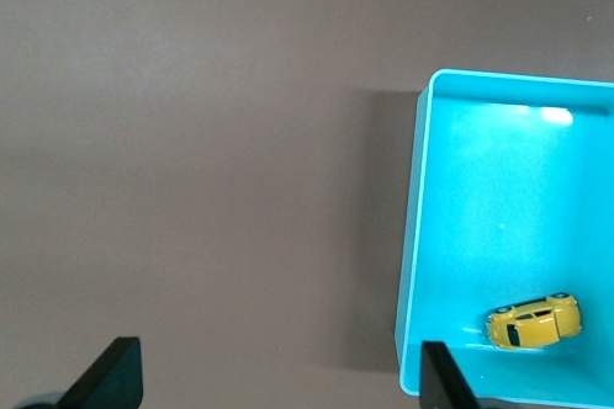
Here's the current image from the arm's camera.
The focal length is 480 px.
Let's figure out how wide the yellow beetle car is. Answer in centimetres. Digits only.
5.0
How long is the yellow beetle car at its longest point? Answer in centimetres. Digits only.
10.5
